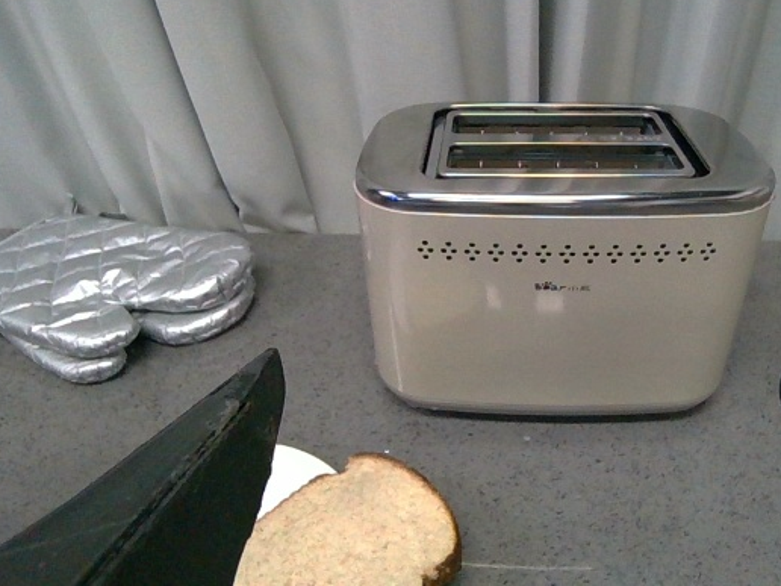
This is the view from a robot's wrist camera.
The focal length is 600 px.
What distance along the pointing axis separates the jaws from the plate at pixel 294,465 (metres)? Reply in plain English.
Along the tool axis, the plate at pixel 294,465 sits beyond the tool tip by 0.171 metres.

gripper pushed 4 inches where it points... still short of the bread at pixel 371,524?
Yes

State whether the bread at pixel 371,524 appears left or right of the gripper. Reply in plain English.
In the photo, the bread at pixel 371,524 is found to the left of the gripper.

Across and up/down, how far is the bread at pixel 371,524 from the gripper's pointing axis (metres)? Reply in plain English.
Aligning the claw with the bread at pixel 371,524 in the gripper frame takes 0.063 metres to the left and 0.231 metres down.

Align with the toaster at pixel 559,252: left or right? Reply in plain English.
The lateral correction needed for the toaster at pixel 559,252 is to the right.

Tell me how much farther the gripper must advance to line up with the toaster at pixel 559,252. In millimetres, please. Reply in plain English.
The gripper's remaining advance to be level with the toaster at pixel 559,252 is 210 millimetres.

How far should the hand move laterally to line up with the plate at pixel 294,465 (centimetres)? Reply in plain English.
The side-to-side move that centers the gripper on the plate at pixel 294,465 is 11.8 centimetres to the left.

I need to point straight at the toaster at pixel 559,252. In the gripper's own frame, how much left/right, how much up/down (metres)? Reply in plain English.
To line the gripper up with the toaster at pixel 559,252 in its own frame, it should move 0.040 metres to the right and 0.110 metres down.

